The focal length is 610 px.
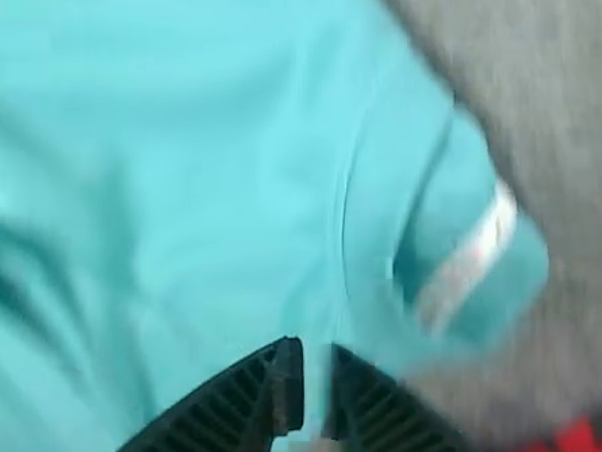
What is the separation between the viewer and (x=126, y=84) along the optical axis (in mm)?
182

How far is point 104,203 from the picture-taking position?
19.0 centimetres

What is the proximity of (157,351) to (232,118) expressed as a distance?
0.263 feet

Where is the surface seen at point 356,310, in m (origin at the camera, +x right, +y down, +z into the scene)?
(0.019, 0.029, 0.207)

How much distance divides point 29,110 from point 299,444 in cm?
14.0

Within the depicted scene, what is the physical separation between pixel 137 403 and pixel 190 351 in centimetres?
2.6

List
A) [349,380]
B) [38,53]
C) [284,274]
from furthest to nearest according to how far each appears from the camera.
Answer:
1. [284,274]
2. [38,53]
3. [349,380]

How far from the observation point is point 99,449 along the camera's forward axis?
21.1 cm

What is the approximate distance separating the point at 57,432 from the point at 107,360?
0.03m

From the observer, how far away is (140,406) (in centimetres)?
20.8

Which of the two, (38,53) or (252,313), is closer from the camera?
(38,53)

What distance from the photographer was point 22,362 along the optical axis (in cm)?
20.0

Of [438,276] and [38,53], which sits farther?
[438,276]

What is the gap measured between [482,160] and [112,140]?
115 millimetres

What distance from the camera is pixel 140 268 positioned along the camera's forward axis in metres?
0.20

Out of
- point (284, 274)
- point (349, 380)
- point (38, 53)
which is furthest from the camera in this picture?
point (284, 274)

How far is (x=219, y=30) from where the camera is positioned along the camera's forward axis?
18.0cm

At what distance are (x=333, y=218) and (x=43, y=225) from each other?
88 millimetres

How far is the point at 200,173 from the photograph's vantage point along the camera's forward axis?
19.0 centimetres

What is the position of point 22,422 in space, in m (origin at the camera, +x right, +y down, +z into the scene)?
(-0.092, 0.065, 0.206)

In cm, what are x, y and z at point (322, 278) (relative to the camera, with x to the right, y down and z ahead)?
(0.7, 1.7, 20.3)

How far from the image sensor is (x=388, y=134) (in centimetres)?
19.2

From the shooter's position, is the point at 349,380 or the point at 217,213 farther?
the point at 217,213
